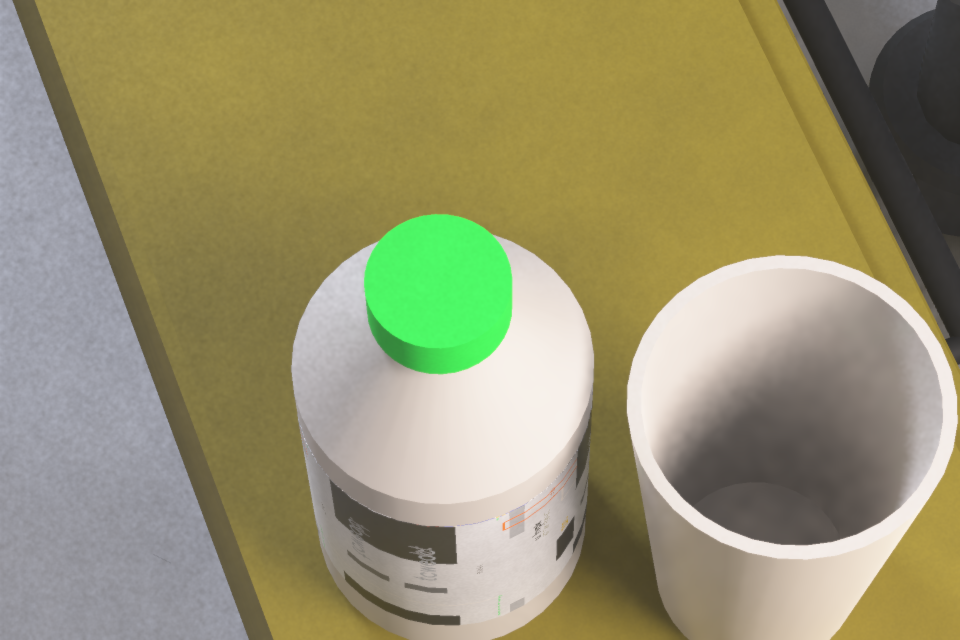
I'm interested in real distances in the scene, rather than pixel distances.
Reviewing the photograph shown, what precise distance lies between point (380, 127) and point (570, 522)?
0.139 meters

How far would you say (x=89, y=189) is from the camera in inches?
34.62

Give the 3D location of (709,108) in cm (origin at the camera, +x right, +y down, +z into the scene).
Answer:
(5.9, -5.5, 77.0)

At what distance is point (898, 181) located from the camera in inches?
33.31

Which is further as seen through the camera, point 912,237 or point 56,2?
point 912,237

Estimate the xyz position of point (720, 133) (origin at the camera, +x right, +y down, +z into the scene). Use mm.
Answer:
(62, -48, 767)

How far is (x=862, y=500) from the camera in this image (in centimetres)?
69.3

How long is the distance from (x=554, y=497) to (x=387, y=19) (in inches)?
7.12

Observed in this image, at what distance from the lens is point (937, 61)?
0.884 m

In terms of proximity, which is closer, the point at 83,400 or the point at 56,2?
the point at 56,2

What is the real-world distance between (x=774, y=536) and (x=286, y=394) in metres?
0.125

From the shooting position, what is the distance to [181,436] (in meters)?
0.844

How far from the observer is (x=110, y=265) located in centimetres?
93.4

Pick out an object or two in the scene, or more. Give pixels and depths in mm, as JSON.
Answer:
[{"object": "bottle", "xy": [446, 429], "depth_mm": 616}]

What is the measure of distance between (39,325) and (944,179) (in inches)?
11.12

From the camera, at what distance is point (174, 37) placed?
0.781 m

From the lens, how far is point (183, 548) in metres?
0.895

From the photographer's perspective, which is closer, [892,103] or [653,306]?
[653,306]
